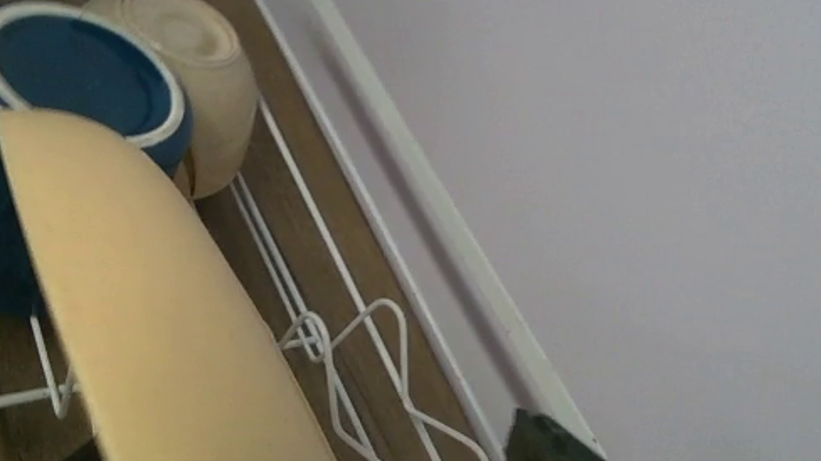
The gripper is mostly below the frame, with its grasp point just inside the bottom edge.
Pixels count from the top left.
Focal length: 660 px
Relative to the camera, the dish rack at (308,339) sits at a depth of 34.2 cm.
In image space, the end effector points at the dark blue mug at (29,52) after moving up.
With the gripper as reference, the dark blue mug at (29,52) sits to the left.
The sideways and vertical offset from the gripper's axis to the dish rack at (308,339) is 1.4 cm left and 13.1 cm down.
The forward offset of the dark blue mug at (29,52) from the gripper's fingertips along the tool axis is 14.5 cm.
